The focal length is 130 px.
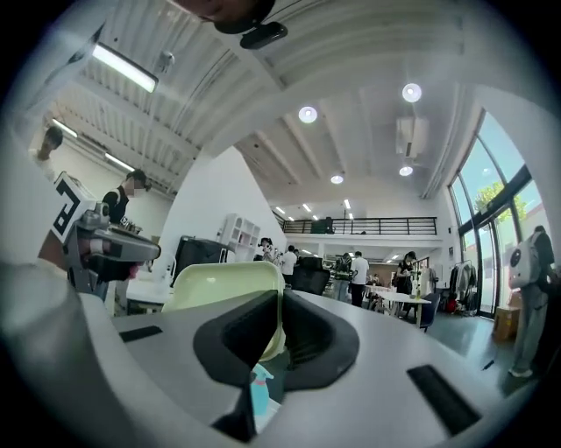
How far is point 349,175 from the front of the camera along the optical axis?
6.04 metres

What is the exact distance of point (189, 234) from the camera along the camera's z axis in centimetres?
185.0

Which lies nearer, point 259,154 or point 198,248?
point 198,248

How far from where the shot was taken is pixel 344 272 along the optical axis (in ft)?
10.67

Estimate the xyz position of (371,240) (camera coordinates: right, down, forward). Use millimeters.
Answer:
(3671, 648, 4807)

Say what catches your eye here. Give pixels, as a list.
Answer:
- tray [226, 285]

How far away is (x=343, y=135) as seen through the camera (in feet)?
13.52

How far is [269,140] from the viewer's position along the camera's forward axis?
200.99 inches

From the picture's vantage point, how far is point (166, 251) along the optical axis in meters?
1.39

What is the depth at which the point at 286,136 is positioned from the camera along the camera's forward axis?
4.87m

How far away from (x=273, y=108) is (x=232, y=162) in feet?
7.42

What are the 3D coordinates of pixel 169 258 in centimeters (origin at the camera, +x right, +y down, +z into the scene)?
(-150.3, 45.8, 142.6)

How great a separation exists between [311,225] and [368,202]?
2982 mm

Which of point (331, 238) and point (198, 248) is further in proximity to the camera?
point (331, 238)

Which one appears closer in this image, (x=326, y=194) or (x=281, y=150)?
(x=281, y=150)

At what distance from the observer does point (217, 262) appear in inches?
59.89

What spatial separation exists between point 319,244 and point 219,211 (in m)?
4.73

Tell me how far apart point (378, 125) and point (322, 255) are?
568.6 centimetres
